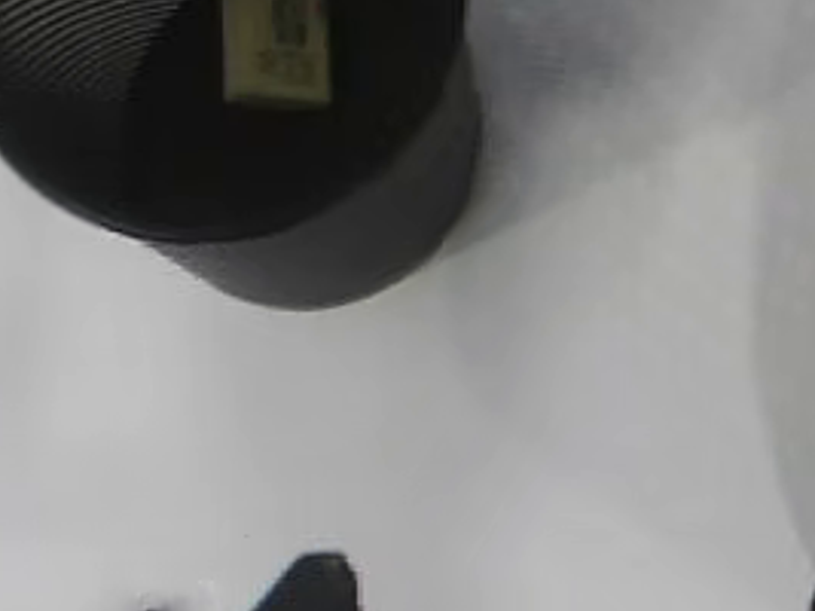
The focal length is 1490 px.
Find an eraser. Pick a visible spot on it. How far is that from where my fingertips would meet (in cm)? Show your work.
Where the fingertips would meet: at (579, 591), depth ≈ 12.1 cm
Eraser: at (276, 25), depth ≈ 32.4 cm
Ahead = object depth − fingertip depth = 32.4 − 12.1 = 20.3 cm
Right of the fingertips ≈ -6.8 cm
Down from the fingertips ≈ -8.0 cm
Straight-line distance = √(ahead² + right² + down²) = √(20.3² + (-6.8)² + (-8.0)²) = 22.9 cm
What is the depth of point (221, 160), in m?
0.332
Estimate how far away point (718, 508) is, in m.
0.332
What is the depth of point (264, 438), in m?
0.333
